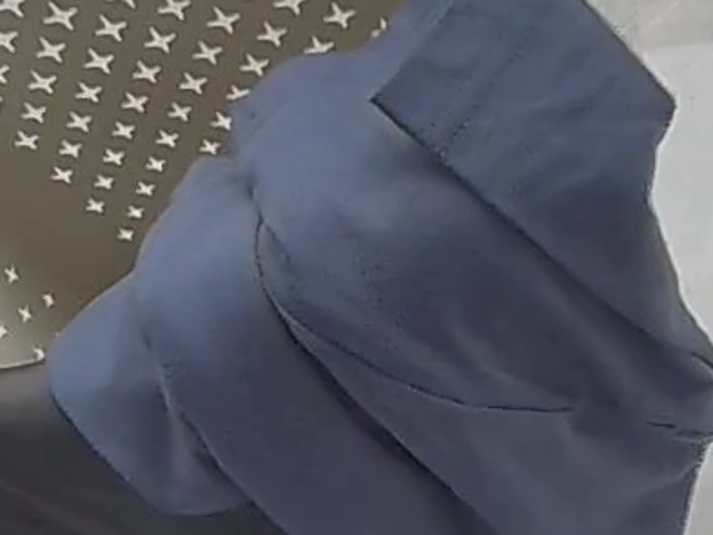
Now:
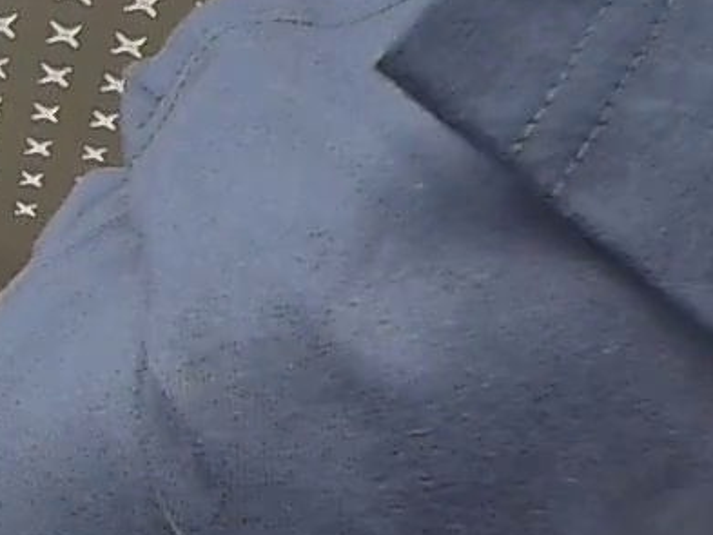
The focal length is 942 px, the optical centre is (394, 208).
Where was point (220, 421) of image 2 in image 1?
[297, 247]
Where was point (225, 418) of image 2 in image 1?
[300, 245]
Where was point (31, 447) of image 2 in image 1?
[200, 270]
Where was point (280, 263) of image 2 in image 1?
[325, 184]
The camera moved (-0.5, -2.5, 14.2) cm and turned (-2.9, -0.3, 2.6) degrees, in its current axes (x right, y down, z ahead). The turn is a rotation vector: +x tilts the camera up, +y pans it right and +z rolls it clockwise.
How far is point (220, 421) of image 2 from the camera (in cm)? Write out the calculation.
Match in image 1: (297, 247)
Lens distortion: small
With the camera's turn undone = (297, 247) rotated by (2.9, 0.3, -2.6) degrees = (303, 204)
Parallax in y = 204 - 421 = -217 px
Pixels from centre = 204 - 208 = -4 px
Depth = (focal length * move down - pixels from centre * move ahead) / parallax = (942 * (-2.5) - (-4) * 14.2) / (-217) = (-2355 - (-56.8)) / (-217) = -2298.2 / (-217) = 10.6 cm
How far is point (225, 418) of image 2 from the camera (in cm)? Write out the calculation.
Match in image 1: (300, 245)
Lens distortion: small
With the camera's turn undone = (300, 245) rotated by (2.9, 0.3, -2.6) degrees = (306, 201)
Parallax in y = 201 - 418 = -217 px
Pixels from centre = 201 - 208 = -7 px
Depth = (focal length * move down - pixels from centre * move ahead) / parallax = (942 * (-2.5) - (-7) * 14.2) / (-217) = (-2355 - (-99.4)) / (-217) = -2255.6 / (-217) = 10.4 cm
